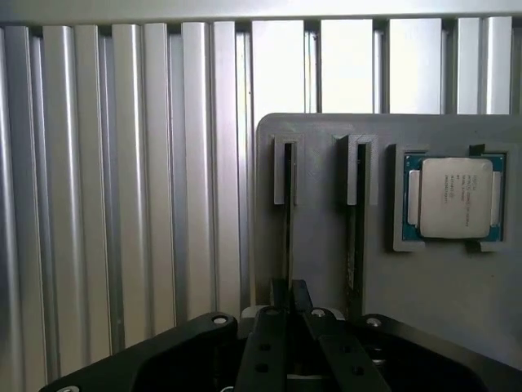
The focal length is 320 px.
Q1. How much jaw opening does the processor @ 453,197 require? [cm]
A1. 5.2

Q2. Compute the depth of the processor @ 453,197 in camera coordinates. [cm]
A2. 16.7

